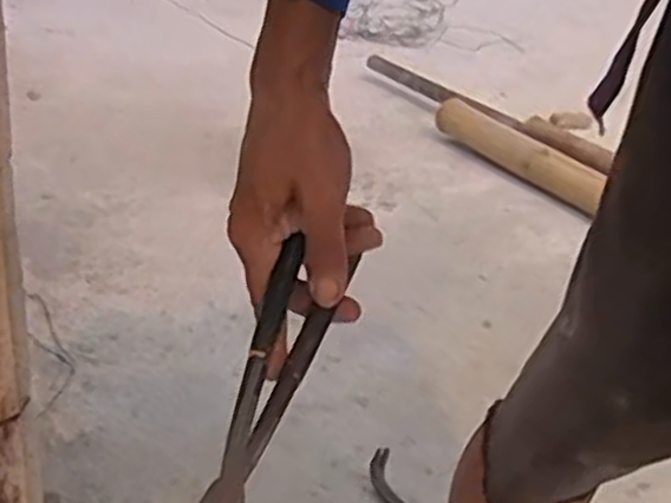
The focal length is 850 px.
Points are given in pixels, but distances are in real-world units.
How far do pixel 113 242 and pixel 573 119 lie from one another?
1.331 m

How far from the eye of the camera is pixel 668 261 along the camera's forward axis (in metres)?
0.479

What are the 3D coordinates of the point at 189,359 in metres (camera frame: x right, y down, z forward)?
(-0.236, 0.171, 1.311)

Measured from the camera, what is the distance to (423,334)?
144.2cm

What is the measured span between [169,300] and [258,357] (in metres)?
1.033

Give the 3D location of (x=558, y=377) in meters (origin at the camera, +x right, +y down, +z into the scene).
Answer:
(0.125, 0.074, 0.516)

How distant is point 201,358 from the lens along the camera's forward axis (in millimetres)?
1319

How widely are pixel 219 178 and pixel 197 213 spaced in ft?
0.516

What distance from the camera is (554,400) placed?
51.6 cm

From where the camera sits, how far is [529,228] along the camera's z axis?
179.4 cm

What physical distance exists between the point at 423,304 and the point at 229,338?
357 millimetres

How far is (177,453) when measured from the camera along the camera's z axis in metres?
1.115

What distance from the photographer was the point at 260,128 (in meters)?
0.461

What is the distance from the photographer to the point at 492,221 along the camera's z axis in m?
1.832

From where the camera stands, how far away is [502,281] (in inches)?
63.42

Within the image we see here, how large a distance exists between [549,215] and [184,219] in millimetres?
754

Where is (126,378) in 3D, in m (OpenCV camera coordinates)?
(-0.321, 0.193, 1.243)
